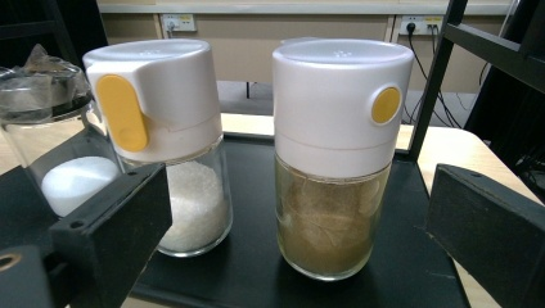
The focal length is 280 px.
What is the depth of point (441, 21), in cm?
123.8
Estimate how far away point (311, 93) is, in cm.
10.6
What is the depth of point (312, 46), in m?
0.131
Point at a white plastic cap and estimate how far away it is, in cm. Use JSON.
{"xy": [341, 78], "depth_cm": 10.0}
